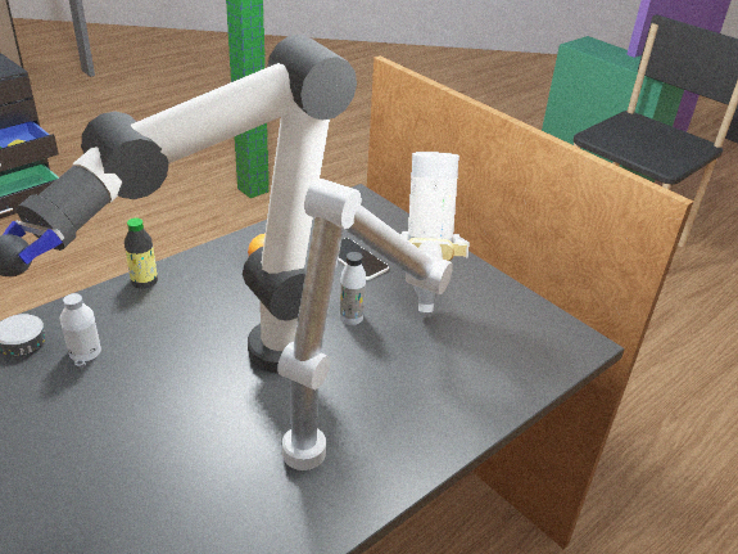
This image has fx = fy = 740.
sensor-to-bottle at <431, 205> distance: 1.4 m
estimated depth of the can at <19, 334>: 1.4 m
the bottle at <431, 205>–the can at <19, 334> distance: 0.8 m
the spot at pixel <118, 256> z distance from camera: 2.8 m
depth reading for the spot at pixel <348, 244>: 1.7 m
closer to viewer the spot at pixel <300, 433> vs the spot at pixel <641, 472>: the spot at pixel <300, 433>
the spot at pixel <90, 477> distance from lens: 1.2 m
